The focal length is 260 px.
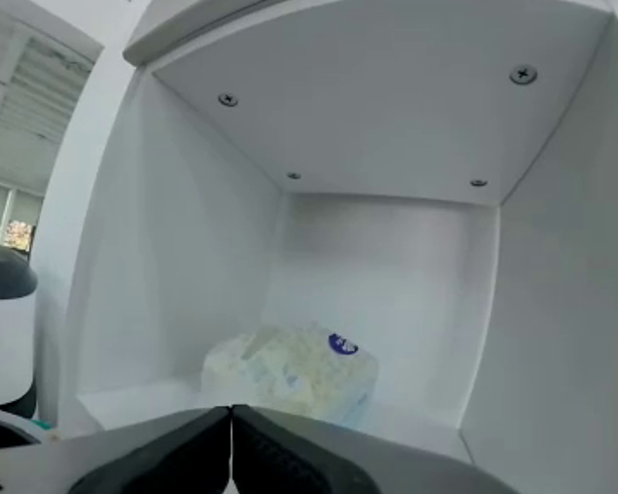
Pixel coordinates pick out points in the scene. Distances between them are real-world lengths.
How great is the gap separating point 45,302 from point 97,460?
1113 mm

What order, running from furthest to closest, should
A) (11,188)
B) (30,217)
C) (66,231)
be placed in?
(30,217)
(11,188)
(66,231)

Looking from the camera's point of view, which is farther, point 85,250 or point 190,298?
point 190,298

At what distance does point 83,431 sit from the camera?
9.4 cm

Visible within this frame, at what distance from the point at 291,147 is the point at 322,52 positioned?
107 mm

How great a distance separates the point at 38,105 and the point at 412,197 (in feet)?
10.890

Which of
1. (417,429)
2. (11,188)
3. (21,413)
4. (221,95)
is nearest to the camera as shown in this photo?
(221,95)

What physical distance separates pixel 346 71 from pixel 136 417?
24.4 centimetres

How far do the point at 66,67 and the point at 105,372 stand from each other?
2.553 meters

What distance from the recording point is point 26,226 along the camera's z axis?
3.562 metres

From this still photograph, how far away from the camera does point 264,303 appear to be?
325 mm

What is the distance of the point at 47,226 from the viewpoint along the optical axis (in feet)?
2.554

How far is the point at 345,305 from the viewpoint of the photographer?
309 mm

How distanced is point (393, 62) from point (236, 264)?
21.3cm

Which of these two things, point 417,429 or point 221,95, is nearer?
point 221,95

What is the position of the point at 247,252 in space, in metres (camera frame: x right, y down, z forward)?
(-0.066, 0.005, 0.276)

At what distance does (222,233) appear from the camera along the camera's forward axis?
235mm

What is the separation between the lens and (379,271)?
307mm

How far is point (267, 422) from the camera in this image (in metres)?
0.080

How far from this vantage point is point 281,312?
1.079 ft

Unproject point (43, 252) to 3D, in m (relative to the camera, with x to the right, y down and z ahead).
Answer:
(-1.095, -0.014, 0.735)

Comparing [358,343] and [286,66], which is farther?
[358,343]

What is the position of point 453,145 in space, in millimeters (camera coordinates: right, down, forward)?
(110, -76, 193)
